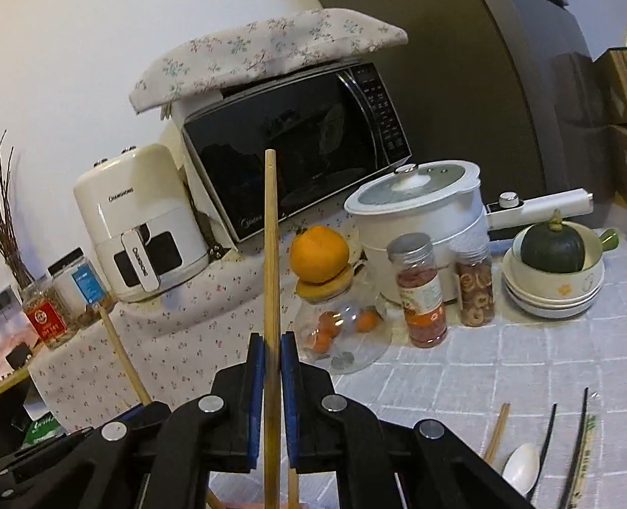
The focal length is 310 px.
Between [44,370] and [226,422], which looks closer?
[226,422]

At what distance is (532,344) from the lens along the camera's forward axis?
310 millimetres

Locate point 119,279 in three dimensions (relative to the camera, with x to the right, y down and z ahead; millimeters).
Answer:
(-381, 46, 531)

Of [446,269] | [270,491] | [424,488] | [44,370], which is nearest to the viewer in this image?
[424,488]

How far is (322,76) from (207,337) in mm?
581

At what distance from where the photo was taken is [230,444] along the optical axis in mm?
61

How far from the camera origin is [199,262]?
1.972 ft

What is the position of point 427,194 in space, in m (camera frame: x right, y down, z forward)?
(0.154, -0.080, 0.393)

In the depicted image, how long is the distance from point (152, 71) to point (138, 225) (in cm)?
28.4

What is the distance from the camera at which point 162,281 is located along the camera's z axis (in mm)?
547

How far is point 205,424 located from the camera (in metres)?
0.064

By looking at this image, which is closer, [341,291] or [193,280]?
[341,291]

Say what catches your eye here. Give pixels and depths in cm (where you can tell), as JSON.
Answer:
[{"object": "microwave", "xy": [294, 155], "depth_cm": 56.3}, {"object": "white pot", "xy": [425, 215], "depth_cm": 38.9}, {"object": "white spoon", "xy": [521, 466]}, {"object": "air fryer", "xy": [140, 230], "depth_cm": 51.4}, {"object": "dark squash", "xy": [554, 265]}, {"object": "white tiled tablecloth", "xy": [506, 367], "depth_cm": 30.3}]

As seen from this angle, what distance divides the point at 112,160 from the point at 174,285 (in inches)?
11.06

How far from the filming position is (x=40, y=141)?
57.3 centimetres

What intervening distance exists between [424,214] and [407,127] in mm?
568

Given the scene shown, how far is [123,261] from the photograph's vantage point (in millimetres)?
517

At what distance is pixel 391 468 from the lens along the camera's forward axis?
0.053 m
